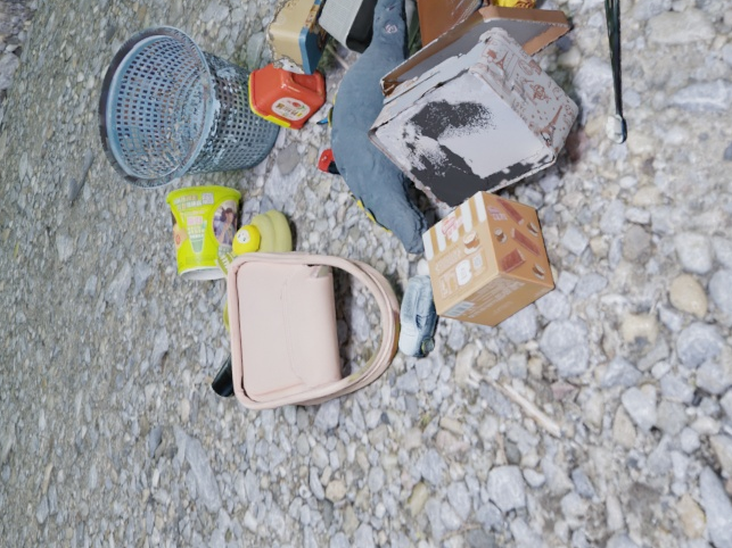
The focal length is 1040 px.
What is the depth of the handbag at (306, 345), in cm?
123.7
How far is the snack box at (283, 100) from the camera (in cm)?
146.1
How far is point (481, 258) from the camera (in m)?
0.996
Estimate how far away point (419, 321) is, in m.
1.120
